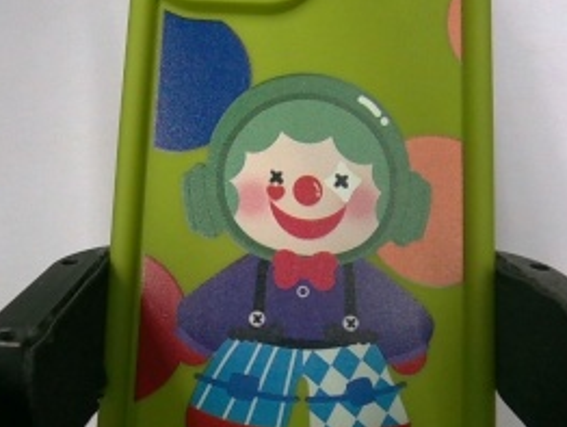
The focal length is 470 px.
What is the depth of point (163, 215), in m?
0.082
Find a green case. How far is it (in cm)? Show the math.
Pixel: (301, 356)
Edges: (113, 238), (492, 238)
Size in the image = 492 - 113 = 379 px
Actual size ≈ 6.5 cm
Distance from the camera = focal length · actual size / size in the image = 470 · 6.5 / 379 = 8.1 cm
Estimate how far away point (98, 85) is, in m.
0.186
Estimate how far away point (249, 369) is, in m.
0.079
